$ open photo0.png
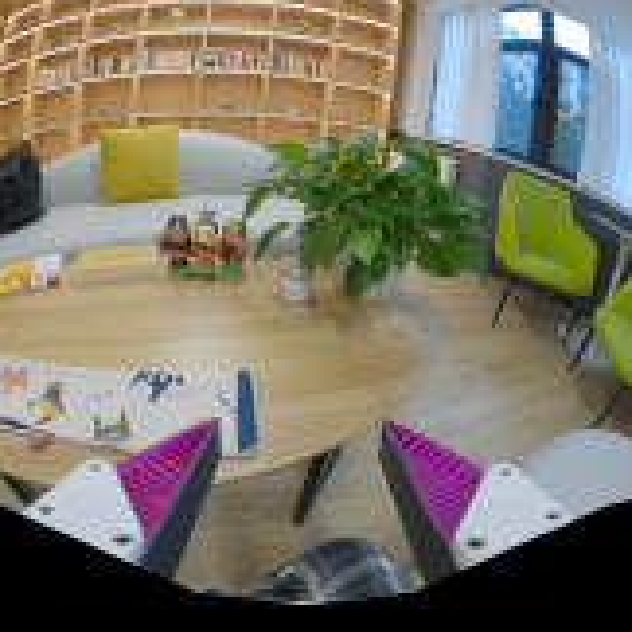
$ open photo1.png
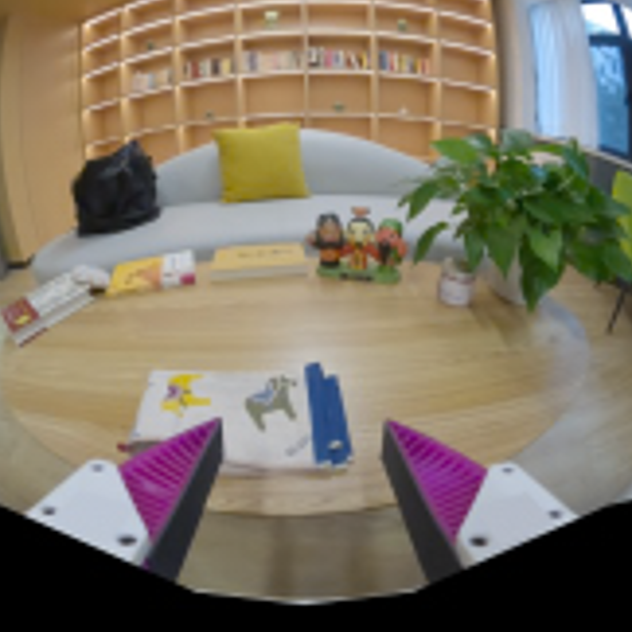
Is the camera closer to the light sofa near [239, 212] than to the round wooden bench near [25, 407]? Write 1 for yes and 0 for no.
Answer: 0
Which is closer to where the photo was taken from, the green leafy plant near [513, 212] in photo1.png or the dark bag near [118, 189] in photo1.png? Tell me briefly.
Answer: The green leafy plant, by the look of it.
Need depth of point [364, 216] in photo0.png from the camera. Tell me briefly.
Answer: Estimated at 0.496 m.
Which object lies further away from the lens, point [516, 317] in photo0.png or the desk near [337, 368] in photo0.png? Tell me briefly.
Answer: Point [516, 317] in photo0.png.
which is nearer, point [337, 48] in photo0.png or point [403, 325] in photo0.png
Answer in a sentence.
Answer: Point [403, 325] in photo0.png is closest.
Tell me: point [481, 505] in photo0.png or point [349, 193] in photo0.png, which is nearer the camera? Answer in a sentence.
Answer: Point [481, 505] in photo0.png sits closer.
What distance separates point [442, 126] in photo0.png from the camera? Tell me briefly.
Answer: 2.759 m.
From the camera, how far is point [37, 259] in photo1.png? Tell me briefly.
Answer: Around 1.034 m.
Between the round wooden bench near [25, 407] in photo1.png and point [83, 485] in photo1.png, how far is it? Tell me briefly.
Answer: Approximately 0.469 m.
